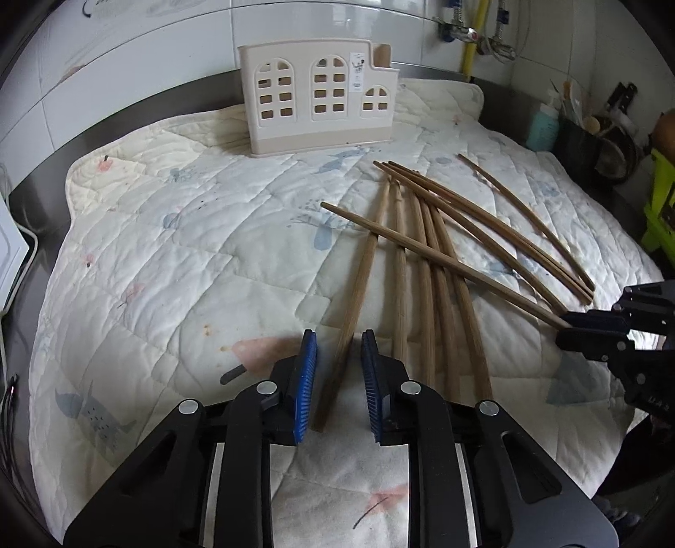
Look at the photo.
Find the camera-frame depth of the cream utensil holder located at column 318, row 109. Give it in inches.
10.2 in
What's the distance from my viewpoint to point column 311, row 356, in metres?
0.104 m
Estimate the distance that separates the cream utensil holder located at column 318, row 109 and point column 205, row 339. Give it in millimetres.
268 mm
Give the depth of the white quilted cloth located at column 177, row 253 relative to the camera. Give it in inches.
6.7 in
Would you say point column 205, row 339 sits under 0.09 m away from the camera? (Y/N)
N
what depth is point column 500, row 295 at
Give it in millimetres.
141 mm
